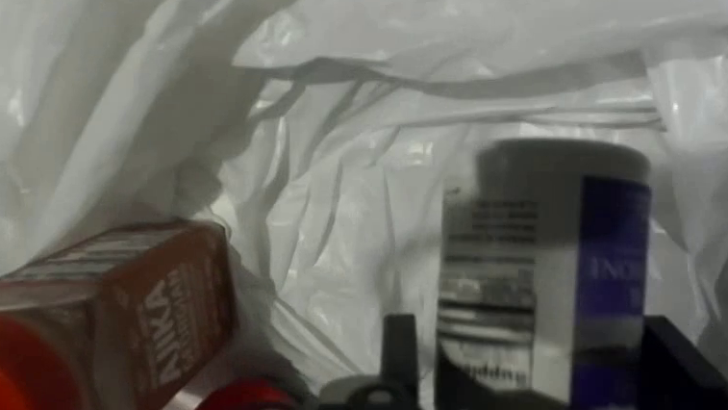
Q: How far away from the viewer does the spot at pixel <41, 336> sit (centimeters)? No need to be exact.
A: About 16 centimeters
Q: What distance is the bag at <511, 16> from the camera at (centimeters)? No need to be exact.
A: About 21 centimeters
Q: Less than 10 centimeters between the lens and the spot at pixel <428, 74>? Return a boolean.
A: False
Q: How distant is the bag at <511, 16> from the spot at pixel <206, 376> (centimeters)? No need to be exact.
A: About 16 centimeters
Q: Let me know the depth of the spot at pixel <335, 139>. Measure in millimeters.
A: About 227 millimeters
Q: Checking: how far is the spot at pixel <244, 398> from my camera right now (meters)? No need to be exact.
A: About 0.23 meters
